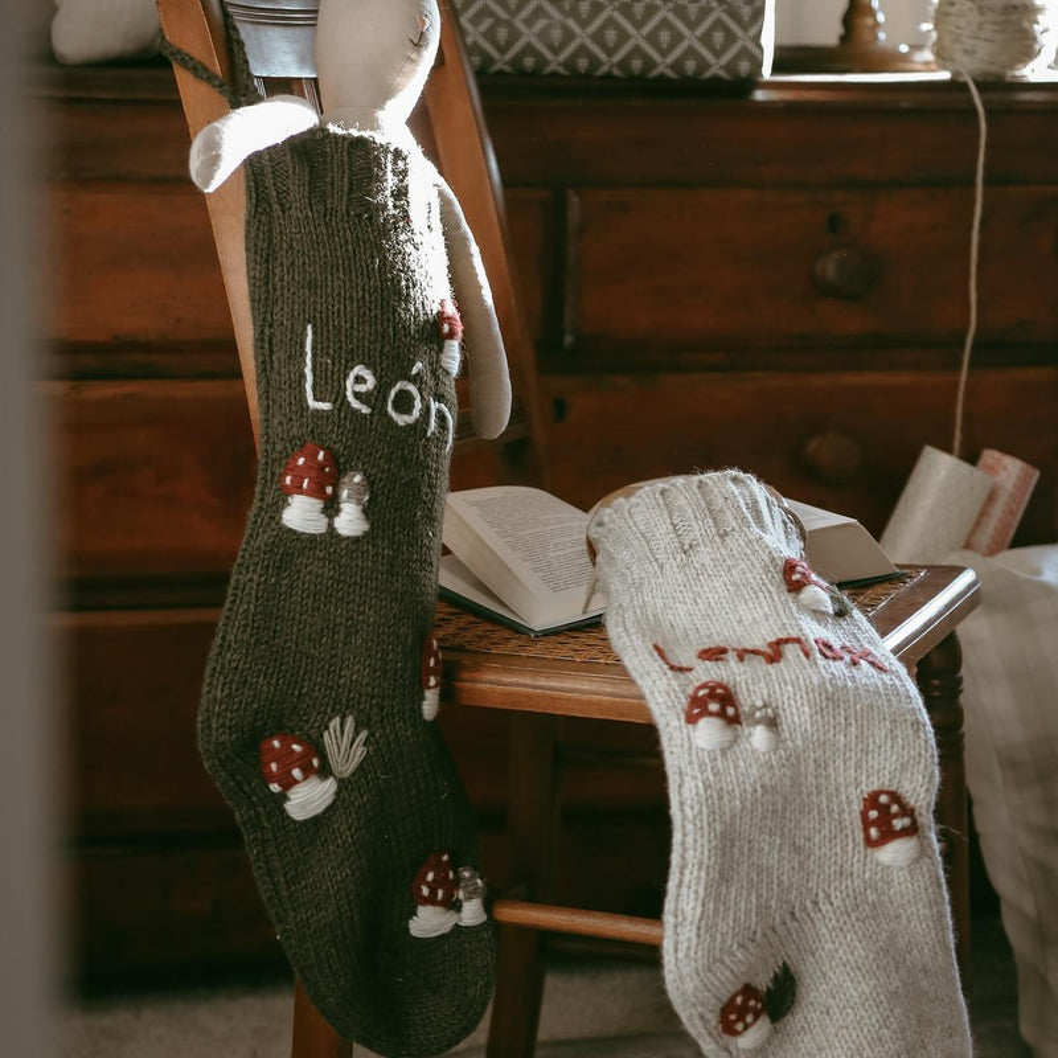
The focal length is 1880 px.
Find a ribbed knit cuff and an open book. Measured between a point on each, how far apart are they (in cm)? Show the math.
Ribbed knit cuff: pixel (689, 524), depth ≈ 119.6 cm
Open book: pixel (556, 561), depth ≈ 131.1 cm
Difference across the image ≈ 8.7 cm
Depth difference = 131.1 − 119.6 = 11.5 cm
Straight-line distance = √(difference across the image² + depth difference²) = √(8.7² + 11.5²) = 14.4 cm
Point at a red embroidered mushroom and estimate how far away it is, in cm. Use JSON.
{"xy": [308, 488], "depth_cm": 113.7}
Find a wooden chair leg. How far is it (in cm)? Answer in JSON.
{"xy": [951, 775], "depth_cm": 136.1}
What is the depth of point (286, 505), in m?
1.141
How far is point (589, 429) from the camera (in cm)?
160.3
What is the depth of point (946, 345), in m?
1.644
